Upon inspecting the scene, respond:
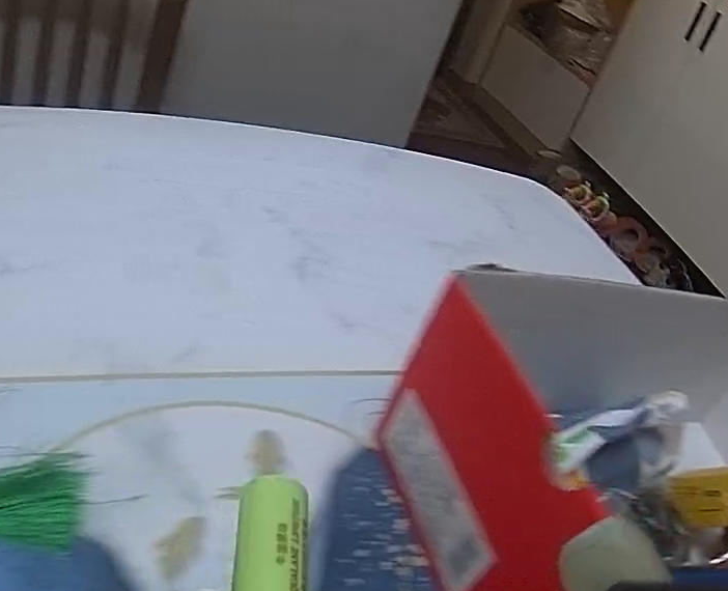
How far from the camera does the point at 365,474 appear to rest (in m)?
0.385

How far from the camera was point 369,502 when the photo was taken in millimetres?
371

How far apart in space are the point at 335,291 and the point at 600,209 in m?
2.229

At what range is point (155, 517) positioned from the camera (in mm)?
321

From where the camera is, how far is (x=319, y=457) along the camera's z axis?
1.260 feet

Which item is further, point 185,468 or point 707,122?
point 707,122

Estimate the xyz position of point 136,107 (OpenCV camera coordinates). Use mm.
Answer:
(-347, -305, 1162)

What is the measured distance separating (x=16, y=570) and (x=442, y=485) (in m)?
0.193

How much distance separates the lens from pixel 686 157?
91.97 inches

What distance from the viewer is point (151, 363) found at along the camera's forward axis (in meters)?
0.396

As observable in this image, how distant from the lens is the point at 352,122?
1511 millimetres

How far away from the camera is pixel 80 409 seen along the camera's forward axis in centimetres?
35.5

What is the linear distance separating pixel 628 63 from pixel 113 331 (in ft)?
8.302

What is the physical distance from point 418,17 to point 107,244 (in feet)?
3.587

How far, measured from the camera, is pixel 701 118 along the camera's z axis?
2.268 m

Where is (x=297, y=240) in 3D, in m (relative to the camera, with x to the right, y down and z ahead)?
(-0.046, -0.039, 0.535)

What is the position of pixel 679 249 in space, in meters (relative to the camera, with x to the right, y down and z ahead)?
(1.039, -0.182, 2.410)

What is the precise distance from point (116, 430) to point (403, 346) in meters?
0.194

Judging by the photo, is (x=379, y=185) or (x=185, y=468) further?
(x=379, y=185)

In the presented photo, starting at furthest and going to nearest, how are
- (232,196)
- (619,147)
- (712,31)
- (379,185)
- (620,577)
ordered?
(619,147)
(712,31)
(379,185)
(232,196)
(620,577)

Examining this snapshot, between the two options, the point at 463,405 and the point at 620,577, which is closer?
the point at 620,577

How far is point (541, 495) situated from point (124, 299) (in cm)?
26.1

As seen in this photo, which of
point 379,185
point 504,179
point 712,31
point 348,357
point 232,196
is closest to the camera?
point 348,357
